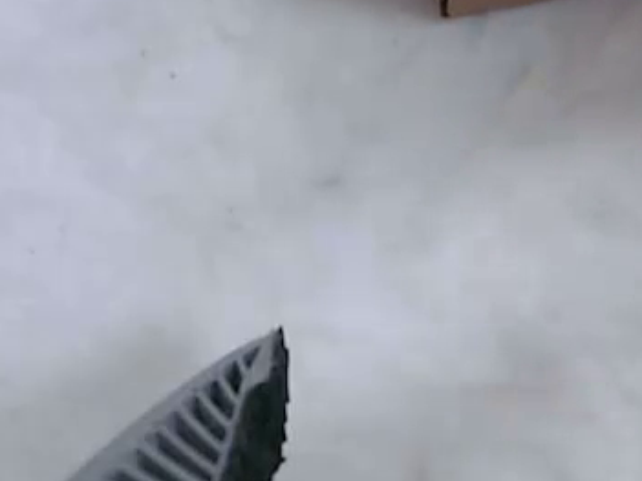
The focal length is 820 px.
Query: Which is farther away in this picture, the spot at (566, 286) or the spot at (64, 68)?
Result: the spot at (64, 68)
Query: Check: the spot at (602, 114) nearer than 30 cm to camera? (Y/N)
Result: Y
Query: how far away is the spot at (200, 44) from the camera in this shot
Measure in cm.
Result: 16.8 cm
